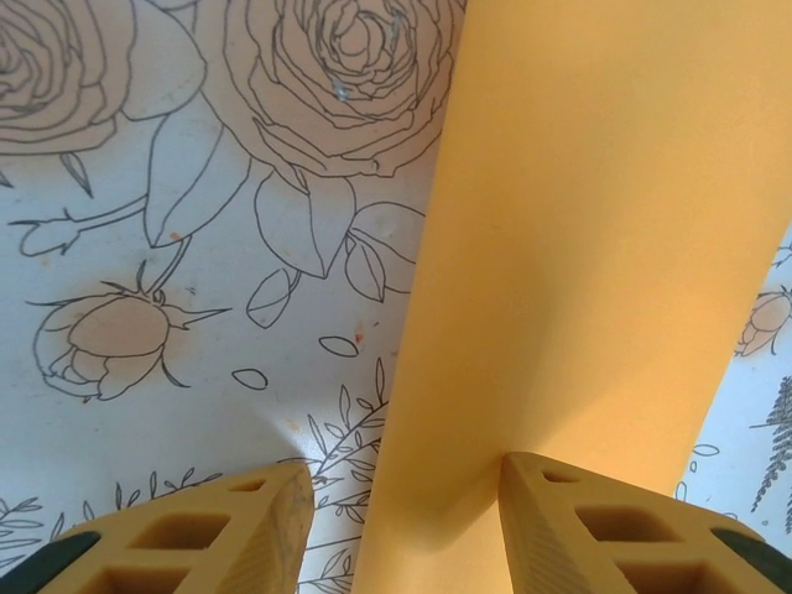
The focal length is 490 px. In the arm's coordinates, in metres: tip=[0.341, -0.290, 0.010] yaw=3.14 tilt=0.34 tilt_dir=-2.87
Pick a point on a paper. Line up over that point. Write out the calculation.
Paper: at (215, 163)
Going straight down, the gripper lands at: (399, 476)
Gap right in the image ≈ -0.025 m
Gap up in the image ≈ 0.059 m
Image right, in the arm's axes = (cos(yaw), sin(yaw)) = (cos(3.14), sin(3.14)) = (-1.000, 0.002)
Image up, in the arm's axes = (-sin(yaw), cos(yaw)) = (-0.002, -1.000)
Move = gap right × image right + gap up × image up = -0.025 × (-1.000, 0.002) + 0.059 × (-0.002, -1.000) = (0.025, -0.059) m
New position = tip + move = (0.341, -0.290) + (0.025, -0.059) = (0.366, -0.349) m
Length of the move = √(0.025² + (-0.059)²) = 0.064 m
Lined up to begin with (within 0.02 m)? 0.064 ≥ 0.02, so no
